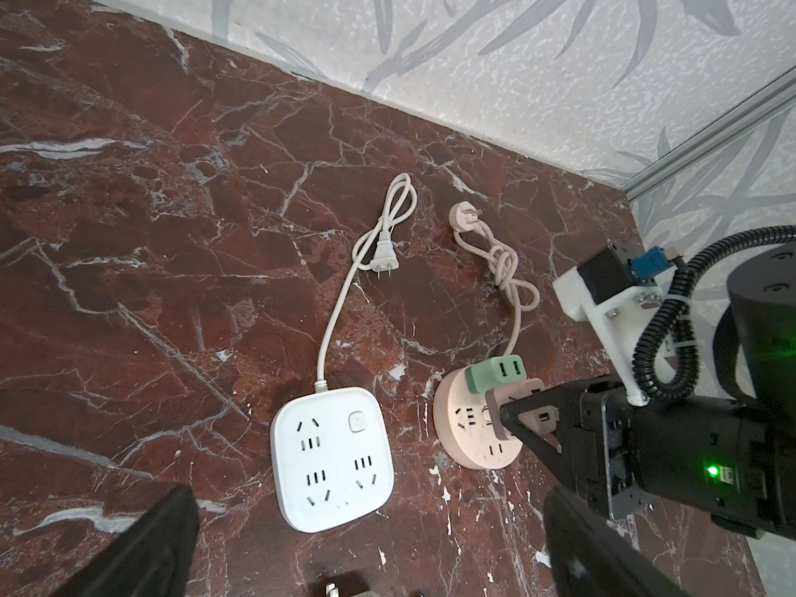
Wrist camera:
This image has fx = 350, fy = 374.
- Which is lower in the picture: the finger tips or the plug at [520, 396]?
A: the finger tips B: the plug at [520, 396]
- A
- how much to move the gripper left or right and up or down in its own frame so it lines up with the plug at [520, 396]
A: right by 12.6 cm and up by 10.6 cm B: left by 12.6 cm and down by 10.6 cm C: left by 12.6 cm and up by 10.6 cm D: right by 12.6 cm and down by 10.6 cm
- D
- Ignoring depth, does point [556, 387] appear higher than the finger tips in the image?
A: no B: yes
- B
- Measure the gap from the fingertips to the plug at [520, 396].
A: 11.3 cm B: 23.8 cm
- B
